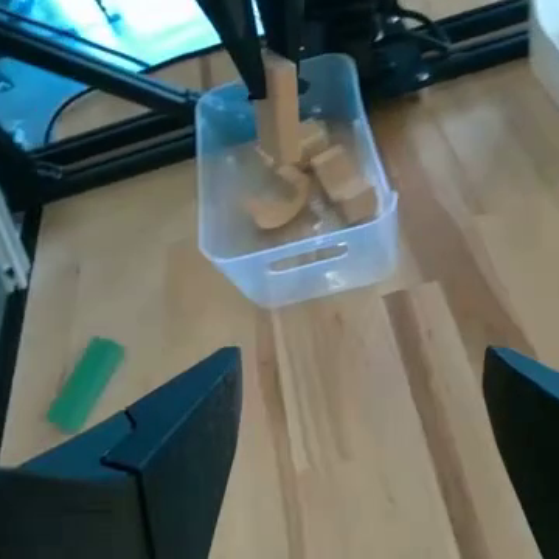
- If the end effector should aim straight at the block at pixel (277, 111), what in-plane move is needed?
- left: 4 cm, up: 4 cm
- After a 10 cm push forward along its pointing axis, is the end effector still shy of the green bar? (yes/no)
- yes
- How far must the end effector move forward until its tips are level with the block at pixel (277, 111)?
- 21 cm
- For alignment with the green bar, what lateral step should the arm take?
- left: 19 cm
